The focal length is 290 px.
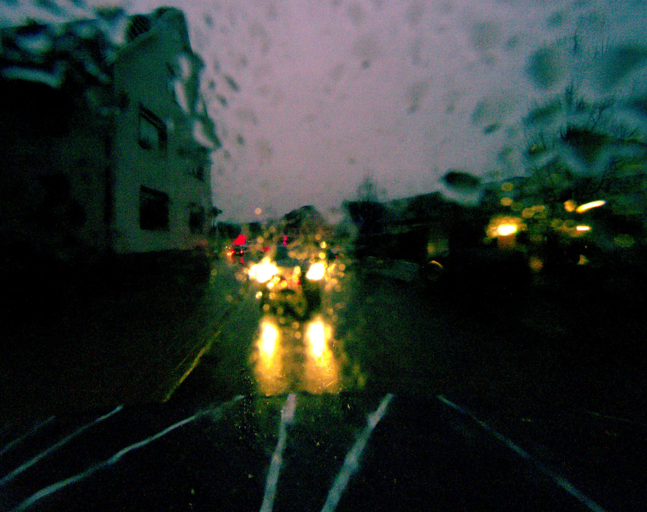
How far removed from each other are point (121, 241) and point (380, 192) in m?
16.6

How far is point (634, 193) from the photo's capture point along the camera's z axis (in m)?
21.9

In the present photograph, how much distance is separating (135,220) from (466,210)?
42.6 metres

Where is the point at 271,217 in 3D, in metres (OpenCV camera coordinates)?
(-8.71, -6.28, 46.56)

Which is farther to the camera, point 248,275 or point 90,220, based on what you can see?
point 248,275

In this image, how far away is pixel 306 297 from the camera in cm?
875

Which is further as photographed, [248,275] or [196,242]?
[248,275]

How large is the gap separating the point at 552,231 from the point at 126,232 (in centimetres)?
1839

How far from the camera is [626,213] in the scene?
22.2m

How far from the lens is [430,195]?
52.1m

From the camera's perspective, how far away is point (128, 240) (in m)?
8.30

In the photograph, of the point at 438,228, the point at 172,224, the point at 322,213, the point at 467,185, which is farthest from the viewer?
the point at 322,213

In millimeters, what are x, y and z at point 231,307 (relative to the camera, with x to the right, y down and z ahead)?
(-2637, 1460, 7965)

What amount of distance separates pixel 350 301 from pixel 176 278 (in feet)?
24.0

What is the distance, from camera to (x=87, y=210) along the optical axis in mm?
7640

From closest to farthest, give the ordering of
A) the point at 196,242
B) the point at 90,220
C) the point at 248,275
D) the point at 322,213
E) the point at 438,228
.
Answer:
the point at 90,220, the point at 196,242, the point at 248,275, the point at 438,228, the point at 322,213

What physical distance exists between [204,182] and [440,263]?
38.8 ft

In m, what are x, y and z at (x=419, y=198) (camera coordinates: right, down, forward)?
(17.02, -10.41, 54.03)

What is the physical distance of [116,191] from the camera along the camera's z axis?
7.69 meters

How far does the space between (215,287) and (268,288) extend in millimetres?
4089

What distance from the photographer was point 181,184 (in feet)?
39.1

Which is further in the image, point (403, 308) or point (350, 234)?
point (350, 234)

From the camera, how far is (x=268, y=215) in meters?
46.5
